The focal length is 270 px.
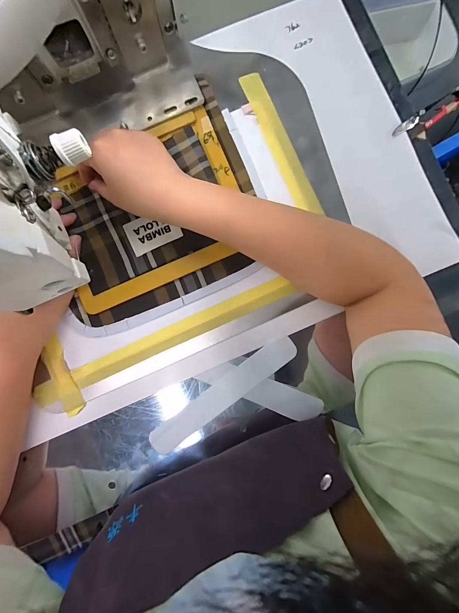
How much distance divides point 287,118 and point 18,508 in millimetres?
536

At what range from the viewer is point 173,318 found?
31.0cm

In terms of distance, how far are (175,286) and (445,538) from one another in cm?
28.5

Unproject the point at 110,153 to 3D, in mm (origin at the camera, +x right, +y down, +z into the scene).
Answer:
(-106, -136, 241)

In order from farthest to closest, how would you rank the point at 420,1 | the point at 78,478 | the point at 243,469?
the point at 420,1, the point at 78,478, the point at 243,469

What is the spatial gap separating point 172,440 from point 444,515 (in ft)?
0.798

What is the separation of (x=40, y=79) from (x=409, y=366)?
431 millimetres

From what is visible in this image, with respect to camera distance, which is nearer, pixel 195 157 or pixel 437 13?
pixel 195 157

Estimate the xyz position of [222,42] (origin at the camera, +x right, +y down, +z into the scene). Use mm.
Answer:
(-8, -313, 321)

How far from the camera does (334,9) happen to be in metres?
0.311

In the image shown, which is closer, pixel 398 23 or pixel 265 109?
pixel 265 109

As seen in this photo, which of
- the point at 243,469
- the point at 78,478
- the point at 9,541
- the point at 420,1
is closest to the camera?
the point at 243,469

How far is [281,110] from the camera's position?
0.313 meters

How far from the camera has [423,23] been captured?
0.416 metres

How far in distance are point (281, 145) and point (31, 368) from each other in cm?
36.9

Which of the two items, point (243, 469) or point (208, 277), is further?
point (208, 277)

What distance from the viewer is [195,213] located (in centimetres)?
25.2

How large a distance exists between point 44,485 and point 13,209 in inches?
13.92

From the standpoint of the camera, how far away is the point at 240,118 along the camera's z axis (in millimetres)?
315

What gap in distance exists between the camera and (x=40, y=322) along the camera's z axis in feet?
0.934

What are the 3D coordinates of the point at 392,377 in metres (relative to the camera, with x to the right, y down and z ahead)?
(0.128, 0.056, 0.212)

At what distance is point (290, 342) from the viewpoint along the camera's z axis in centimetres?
30.8

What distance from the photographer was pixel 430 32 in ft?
1.370
